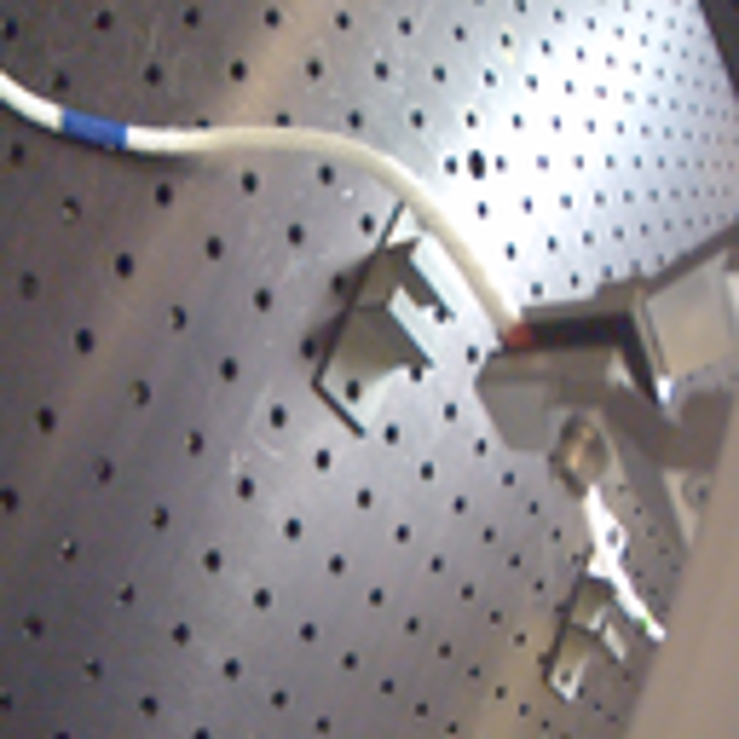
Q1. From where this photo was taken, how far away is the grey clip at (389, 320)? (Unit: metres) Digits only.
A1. 0.240

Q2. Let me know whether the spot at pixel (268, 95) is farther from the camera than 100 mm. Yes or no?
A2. Yes.

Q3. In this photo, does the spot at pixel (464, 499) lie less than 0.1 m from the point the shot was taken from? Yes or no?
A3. No.

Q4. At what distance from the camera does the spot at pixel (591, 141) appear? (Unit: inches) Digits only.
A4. 14.0

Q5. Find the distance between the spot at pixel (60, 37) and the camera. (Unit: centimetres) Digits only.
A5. 18.5

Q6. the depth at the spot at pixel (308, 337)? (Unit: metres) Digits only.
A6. 0.247

